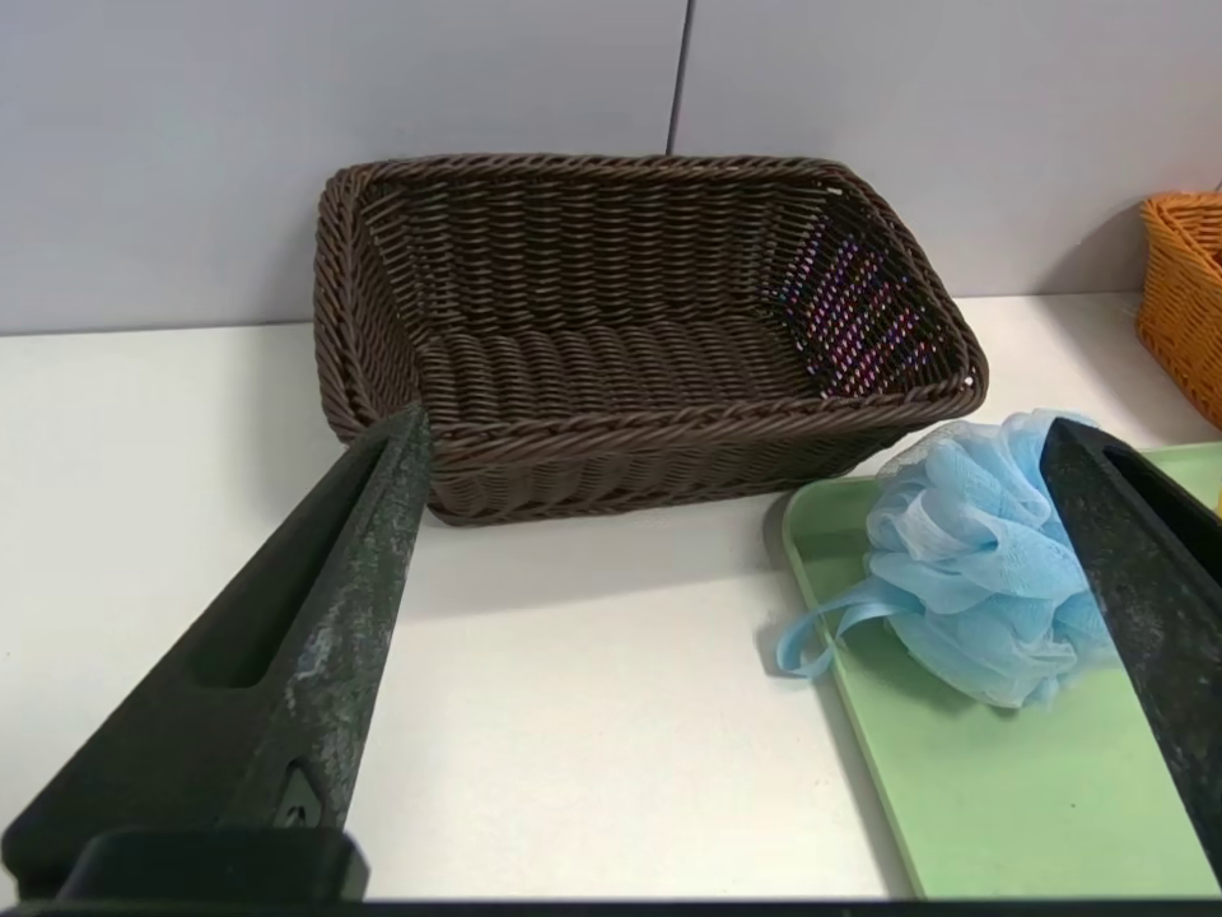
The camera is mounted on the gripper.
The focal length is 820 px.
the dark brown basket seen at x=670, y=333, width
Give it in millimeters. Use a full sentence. Width-wise, the dark brown basket seen at x=670, y=333 comes in at 188 mm.
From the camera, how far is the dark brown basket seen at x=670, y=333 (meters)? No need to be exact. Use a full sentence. Relative to the camera, the dark brown basket seen at x=670, y=333 sits at a depth of 0.50 m.
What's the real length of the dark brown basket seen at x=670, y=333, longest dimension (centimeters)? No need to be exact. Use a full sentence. A ruler laid along the dark brown basket seen at x=670, y=333 would read about 30 cm.
